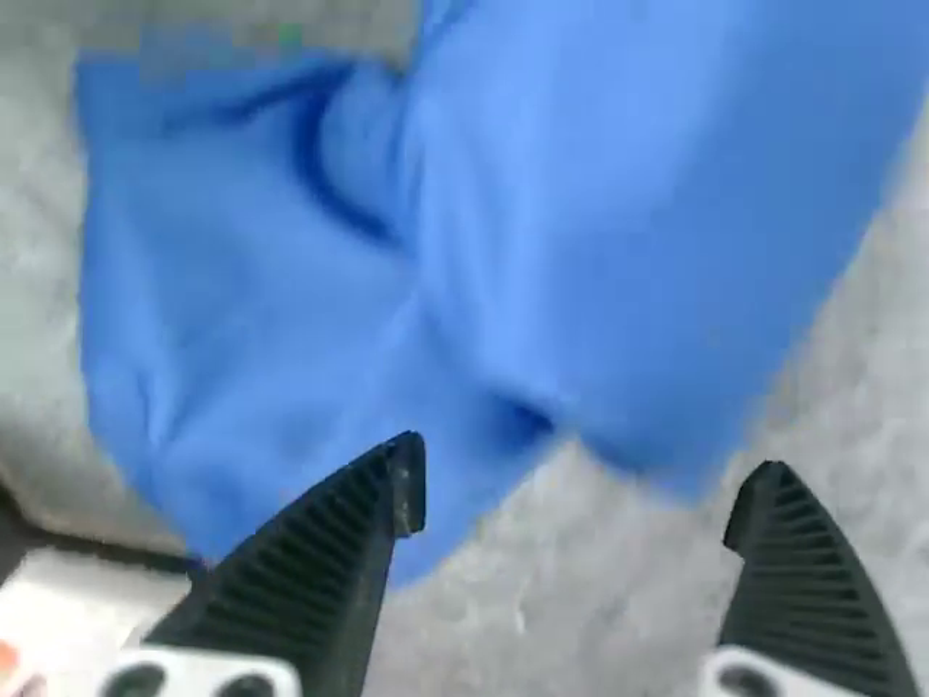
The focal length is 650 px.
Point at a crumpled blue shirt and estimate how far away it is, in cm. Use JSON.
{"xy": [437, 218], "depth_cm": 17.6}
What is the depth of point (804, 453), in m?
0.207
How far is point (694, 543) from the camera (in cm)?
22.3
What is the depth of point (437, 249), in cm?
17.9
